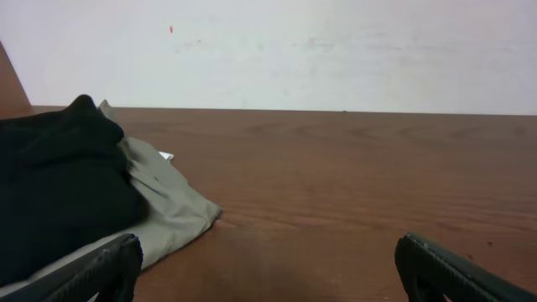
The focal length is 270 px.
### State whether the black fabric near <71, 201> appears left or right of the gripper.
left

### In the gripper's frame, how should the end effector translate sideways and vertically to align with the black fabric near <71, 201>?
left by 176 millimeters, down by 74 millimeters

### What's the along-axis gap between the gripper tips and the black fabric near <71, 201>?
125 millimeters

